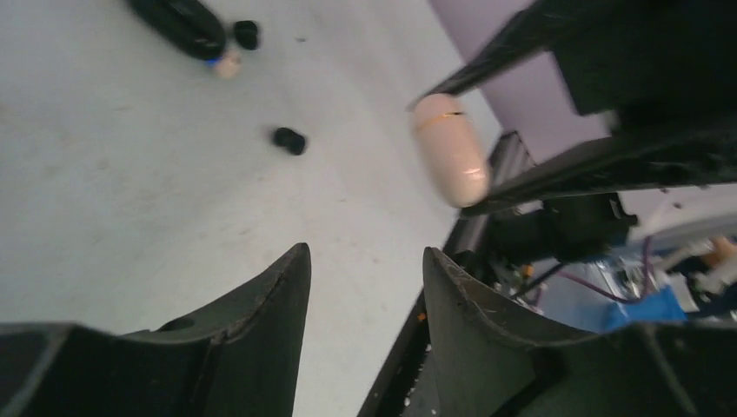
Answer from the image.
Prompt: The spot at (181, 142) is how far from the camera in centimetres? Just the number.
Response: 23.0

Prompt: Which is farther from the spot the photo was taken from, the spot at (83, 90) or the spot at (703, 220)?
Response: spot at (703, 220)

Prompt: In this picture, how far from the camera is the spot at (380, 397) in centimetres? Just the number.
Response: 27.8

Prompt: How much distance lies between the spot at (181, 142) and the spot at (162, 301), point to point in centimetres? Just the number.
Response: 9.7

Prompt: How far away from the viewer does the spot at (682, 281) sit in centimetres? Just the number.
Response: 114.2

